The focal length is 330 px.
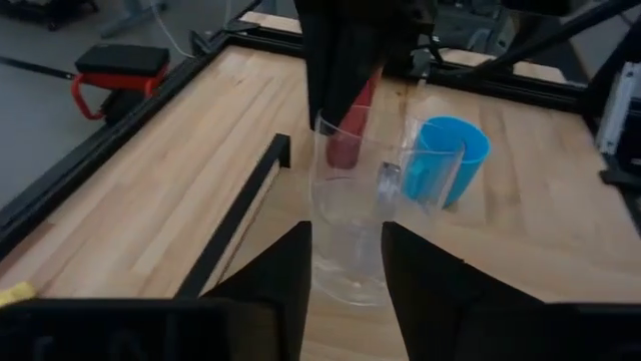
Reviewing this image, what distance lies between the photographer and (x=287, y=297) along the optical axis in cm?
6.6

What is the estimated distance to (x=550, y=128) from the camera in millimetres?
603

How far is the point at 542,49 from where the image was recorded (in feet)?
1.929

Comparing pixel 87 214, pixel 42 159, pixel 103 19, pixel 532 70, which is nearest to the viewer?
pixel 87 214

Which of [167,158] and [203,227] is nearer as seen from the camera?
[203,227]

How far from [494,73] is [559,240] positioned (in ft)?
1.271

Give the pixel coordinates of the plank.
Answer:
(253,215)

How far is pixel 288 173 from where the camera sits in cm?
26.3

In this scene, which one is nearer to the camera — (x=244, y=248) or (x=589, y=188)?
(x=244, y=248)

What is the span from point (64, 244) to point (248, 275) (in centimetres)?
41.2

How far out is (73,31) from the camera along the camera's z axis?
9.380 ft

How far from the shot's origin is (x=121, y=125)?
1.651ft

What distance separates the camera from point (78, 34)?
2.822 metres

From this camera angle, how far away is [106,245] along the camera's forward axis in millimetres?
371

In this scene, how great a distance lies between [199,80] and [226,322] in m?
0.666

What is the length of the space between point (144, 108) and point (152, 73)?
1248mm

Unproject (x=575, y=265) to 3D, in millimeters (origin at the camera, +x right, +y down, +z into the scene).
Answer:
(320, 103, 406)

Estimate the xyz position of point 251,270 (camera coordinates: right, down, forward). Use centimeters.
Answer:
(-1.6, 1.9, 7.1)
